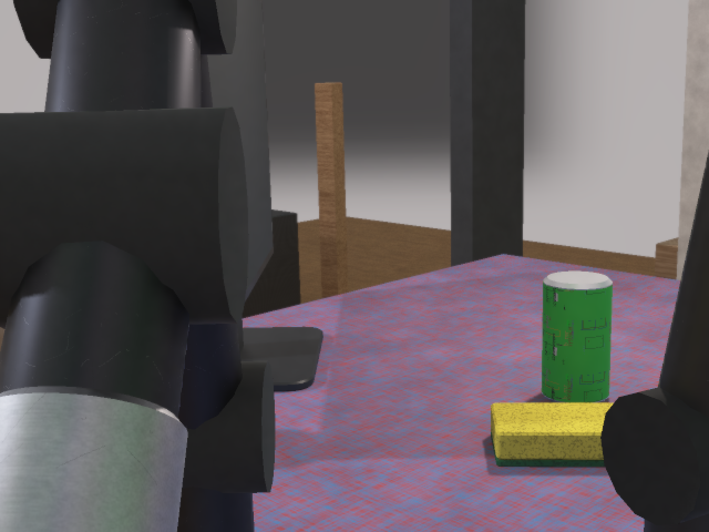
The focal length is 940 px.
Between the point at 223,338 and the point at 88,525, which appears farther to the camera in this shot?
the point at 223,338

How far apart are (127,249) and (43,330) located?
35mm

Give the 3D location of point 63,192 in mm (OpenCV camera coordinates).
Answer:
(-88, -22, 285)

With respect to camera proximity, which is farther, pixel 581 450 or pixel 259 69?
pixel 259 69

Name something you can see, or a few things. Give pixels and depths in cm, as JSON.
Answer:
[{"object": "can", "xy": [576, 337], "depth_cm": 89.6}, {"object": "sponge", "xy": [547, 433], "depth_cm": 77.3}]

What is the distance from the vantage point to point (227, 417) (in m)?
0.495

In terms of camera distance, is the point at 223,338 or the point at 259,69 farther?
the point at 259,69

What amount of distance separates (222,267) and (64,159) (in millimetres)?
59

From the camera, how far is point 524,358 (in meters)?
1.068

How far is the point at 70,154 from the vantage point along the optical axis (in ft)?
0.952

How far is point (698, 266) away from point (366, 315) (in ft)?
2.926

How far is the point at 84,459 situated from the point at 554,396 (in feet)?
2.364

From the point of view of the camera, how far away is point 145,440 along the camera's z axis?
0.266m

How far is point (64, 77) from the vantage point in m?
0.327

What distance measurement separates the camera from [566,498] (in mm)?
722

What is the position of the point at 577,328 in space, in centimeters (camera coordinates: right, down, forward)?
(21.2, 5.9, 89.4)

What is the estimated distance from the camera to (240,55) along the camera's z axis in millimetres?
1070

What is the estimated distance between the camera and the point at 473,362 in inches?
41.62
